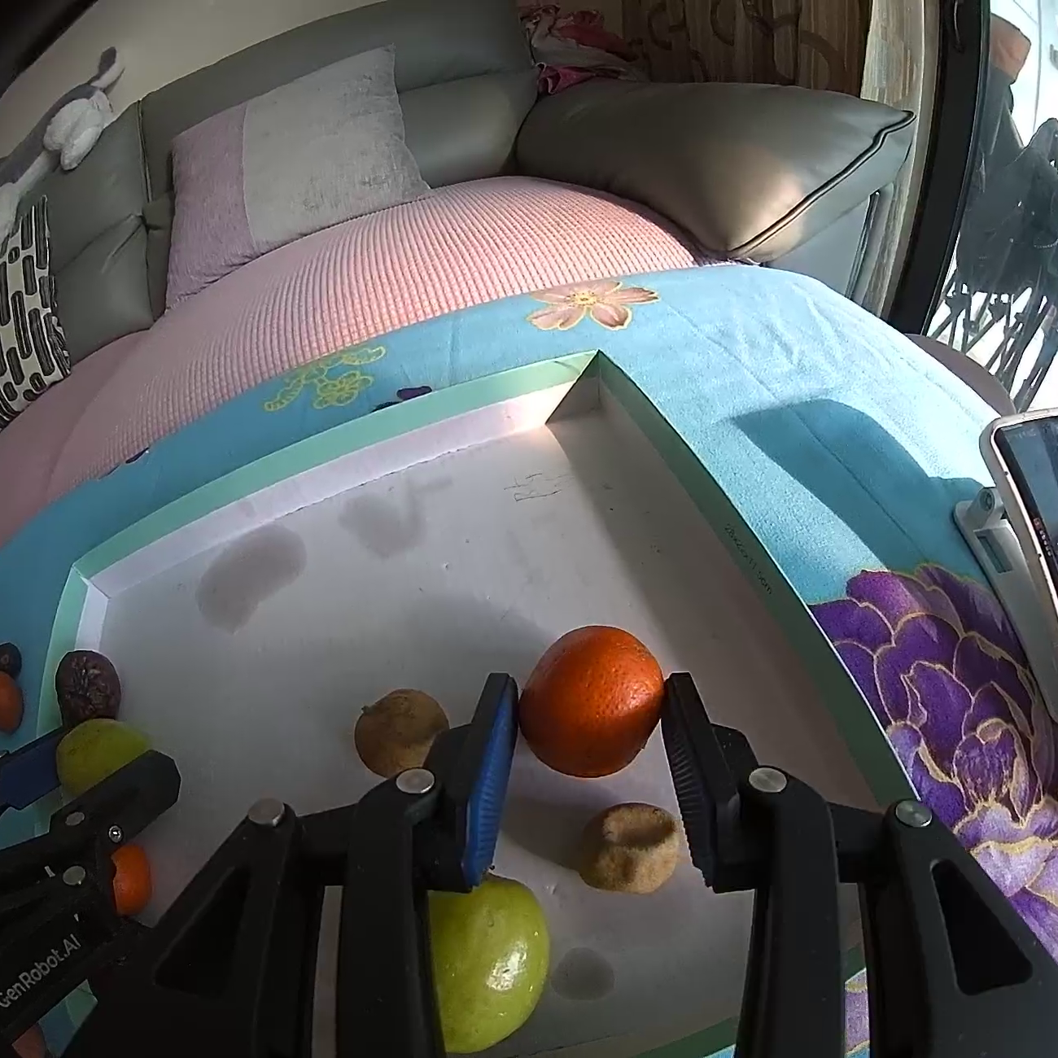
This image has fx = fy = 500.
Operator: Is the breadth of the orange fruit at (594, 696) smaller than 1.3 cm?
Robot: Nope.
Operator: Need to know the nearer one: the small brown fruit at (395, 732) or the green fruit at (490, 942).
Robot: The nearer one is the green fruit.
